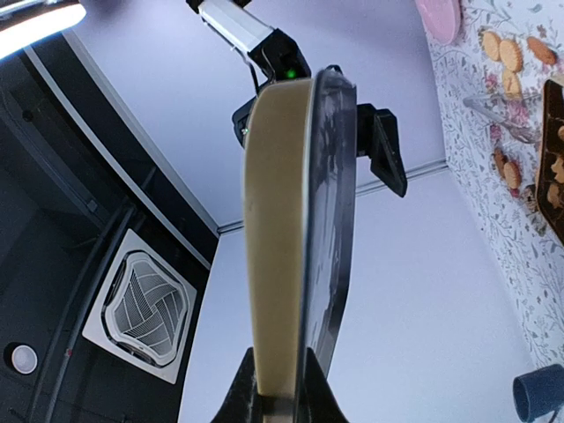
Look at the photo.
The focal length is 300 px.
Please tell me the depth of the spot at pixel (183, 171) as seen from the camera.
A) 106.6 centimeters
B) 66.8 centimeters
A)
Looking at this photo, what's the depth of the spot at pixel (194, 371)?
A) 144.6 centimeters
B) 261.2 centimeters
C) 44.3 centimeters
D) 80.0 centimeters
D)
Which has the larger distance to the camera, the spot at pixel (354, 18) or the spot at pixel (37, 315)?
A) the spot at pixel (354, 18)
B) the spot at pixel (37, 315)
B)
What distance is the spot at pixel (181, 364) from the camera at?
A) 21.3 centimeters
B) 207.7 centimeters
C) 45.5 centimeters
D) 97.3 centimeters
B)
